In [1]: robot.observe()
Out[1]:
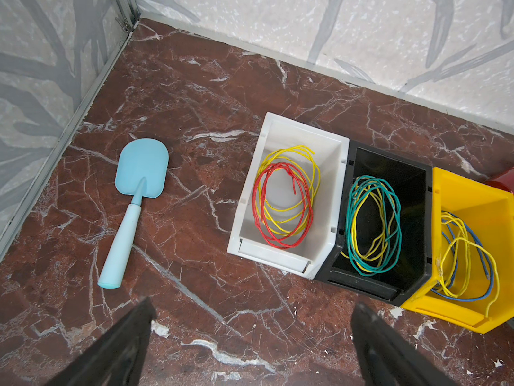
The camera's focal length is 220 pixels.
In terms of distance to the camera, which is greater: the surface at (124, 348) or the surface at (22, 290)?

The surface at (22, 290)

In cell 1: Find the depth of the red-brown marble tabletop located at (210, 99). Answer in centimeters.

38.5 centimeters

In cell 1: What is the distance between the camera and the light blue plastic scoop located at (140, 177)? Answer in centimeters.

31.3 centimeters

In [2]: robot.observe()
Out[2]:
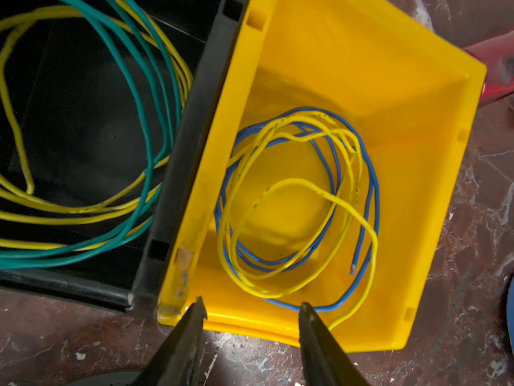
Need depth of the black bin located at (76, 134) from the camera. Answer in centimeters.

13.4 centimeters

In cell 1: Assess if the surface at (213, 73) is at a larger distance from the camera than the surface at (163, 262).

Yes

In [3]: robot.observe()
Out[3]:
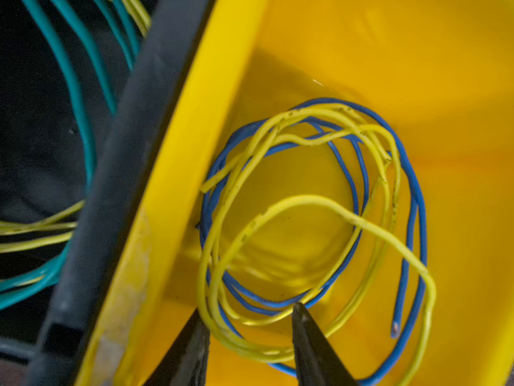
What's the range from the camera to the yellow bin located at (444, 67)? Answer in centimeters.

8.5 centimeters

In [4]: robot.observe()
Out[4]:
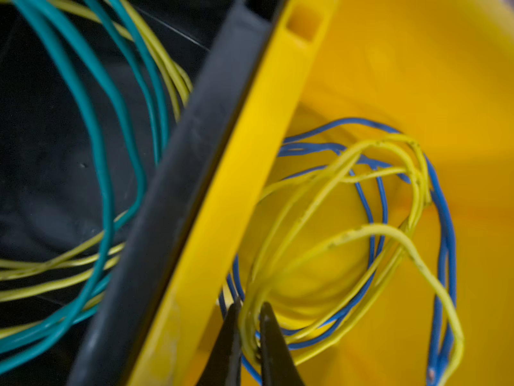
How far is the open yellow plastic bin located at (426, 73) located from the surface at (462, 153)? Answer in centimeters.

4.7 centimeters

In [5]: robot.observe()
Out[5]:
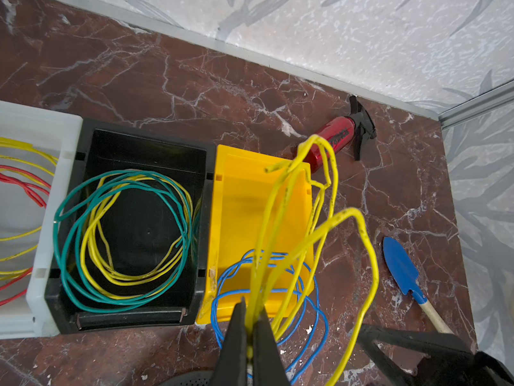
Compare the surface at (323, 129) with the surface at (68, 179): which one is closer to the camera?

The surface at (68, 179)

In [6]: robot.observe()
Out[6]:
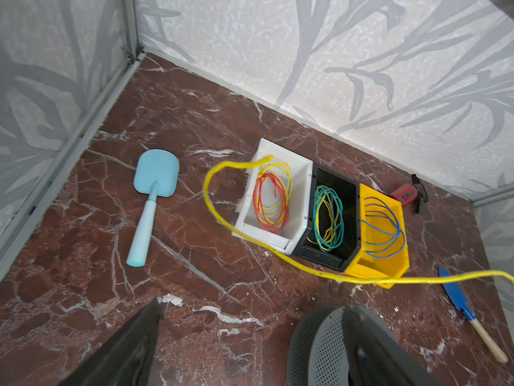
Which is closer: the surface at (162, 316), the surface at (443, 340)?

The surface at (162, 316)

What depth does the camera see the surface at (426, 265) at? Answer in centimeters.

58.7 centimeters

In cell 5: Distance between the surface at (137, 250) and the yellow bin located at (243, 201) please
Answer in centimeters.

14.5 centimeters

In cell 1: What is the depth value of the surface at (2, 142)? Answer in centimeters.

29.6 centimeters

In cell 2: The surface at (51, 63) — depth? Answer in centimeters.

12.8 centimeters

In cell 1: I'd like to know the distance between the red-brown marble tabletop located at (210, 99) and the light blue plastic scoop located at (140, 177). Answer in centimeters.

17.5 centimeters

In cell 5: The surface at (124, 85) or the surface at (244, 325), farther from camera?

The surface at (124, 85)

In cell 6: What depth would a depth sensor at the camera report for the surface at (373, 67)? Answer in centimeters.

50.5 centimeters

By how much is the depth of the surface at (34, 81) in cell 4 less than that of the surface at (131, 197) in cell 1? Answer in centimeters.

21.9 centimeters

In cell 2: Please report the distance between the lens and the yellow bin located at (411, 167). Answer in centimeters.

13.3 centimeters

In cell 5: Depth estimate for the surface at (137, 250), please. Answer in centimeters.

24.9 centimeters

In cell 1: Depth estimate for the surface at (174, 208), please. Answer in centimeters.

32.3 centimeters

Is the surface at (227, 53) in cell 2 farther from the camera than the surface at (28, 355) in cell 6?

No

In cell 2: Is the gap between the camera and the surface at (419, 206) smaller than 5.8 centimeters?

No

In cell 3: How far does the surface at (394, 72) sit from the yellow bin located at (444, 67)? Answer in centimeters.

1.7 centimeters

